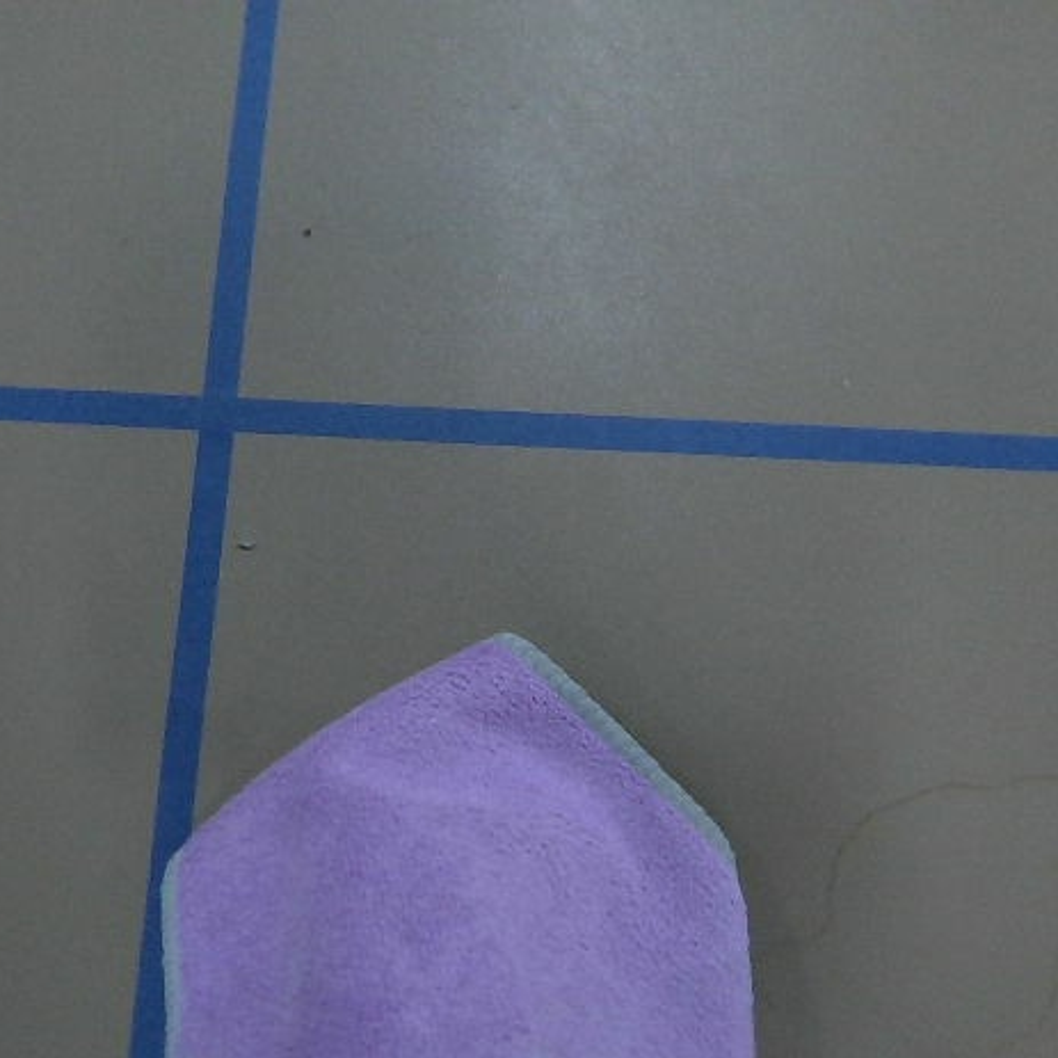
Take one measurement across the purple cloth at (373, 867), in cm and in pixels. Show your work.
Actual span ≈ 14.2 cm
Edges: (170, 867), (732, 867)
Apparent span = 732 − 170 = 562 px
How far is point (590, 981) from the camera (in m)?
0.237
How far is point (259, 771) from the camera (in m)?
0.284
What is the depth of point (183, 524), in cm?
29.7
